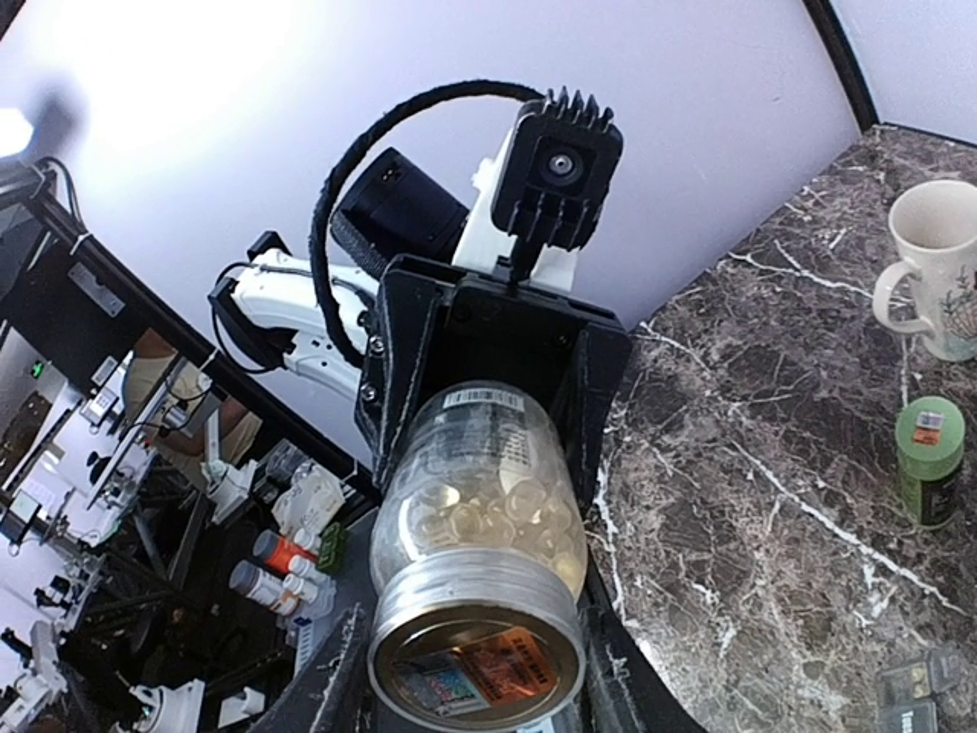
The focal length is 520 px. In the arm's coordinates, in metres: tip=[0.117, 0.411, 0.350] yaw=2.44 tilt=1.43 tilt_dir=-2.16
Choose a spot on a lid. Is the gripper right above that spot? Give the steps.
Lid: at (477, 648)
Spot straight below the gripper: (475, 632)
Offset right in the picture ≈ 0.008 m
Offset up in the picture ≈ -0.010 m
Picture right, in the arm's axes = (cos(yaw), sin(yaw)) = (cos(2.44), sin(2.44)) = (-0.764, 0.645)
Picture up, in the arm's axes = (-sin(yaw), cos(yaw)) = (-0.645, -0.764)
Move = offset right × picture right + offset up × picture up = 0.008 × (-0.764, 0.645) + (-0.010) × (-0.645, -0.764) = (0.000, 0.013) m
New position = tip + move = (0.117, 0.411) + (0.000, 0.013) = (0.117, 0.424) m
Length of the move = √(0.000² + 0.013²) = 0.013 m
Lined up (within 0.02 m)? 0.013 < 0.02, so yes
